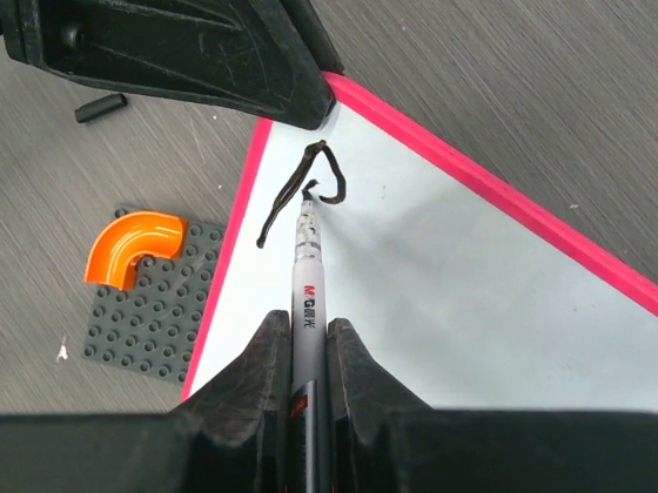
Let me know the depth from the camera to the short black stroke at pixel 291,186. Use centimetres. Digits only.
18.4
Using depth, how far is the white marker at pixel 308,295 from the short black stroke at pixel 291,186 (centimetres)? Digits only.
5.2
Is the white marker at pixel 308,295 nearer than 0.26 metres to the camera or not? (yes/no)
Yes
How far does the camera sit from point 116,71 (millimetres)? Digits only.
145
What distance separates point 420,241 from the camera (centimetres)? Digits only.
17.0
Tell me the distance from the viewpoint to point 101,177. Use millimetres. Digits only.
413
